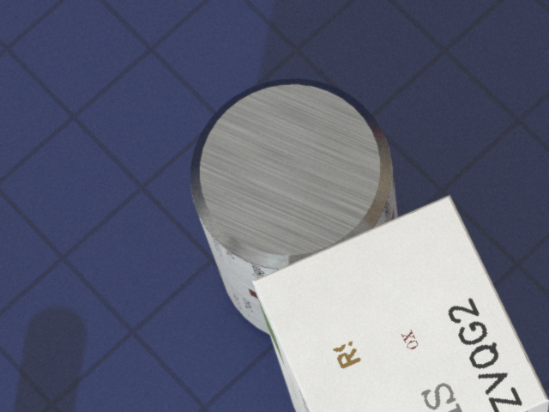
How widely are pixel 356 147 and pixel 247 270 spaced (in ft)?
0.199

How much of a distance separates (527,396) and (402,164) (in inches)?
9.12

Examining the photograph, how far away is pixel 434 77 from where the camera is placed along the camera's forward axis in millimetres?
931

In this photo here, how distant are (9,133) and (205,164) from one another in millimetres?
157

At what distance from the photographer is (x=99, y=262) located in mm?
918

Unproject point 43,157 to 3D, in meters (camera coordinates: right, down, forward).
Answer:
(-0.097, -0.020, 0.935)

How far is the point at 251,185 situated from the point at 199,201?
0.020 meters

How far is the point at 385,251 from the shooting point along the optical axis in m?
0.723

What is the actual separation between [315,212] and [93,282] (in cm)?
14.8

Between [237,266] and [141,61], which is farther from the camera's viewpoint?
[141,61]

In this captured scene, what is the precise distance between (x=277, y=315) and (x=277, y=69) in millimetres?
238

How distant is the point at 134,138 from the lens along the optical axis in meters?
0.934

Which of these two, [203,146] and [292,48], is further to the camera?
[292,48]

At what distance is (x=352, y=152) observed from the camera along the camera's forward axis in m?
0.806

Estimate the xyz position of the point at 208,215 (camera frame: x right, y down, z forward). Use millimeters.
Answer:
(-24, 3, 804)

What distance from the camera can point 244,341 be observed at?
2.957 ft

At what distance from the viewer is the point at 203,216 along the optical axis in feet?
2.645

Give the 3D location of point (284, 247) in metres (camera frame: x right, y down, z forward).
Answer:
(0.004, 0.015, 0.797)

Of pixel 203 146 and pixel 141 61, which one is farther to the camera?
pixel 141 61

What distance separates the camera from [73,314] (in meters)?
0.911

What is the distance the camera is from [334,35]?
0.941 meters
